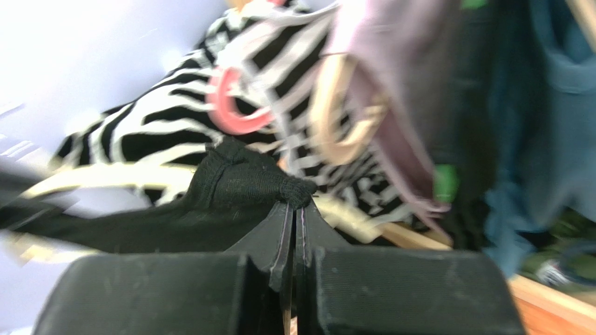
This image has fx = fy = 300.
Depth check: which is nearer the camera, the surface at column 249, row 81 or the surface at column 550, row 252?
surface at column 249, row 81

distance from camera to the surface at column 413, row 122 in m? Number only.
0.257

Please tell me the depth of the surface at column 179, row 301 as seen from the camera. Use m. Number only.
0.031

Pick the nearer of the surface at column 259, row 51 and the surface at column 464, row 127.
surface at column 464, row 127

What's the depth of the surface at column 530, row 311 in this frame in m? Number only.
0.417

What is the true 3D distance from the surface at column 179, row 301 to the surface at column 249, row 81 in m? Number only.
0.261

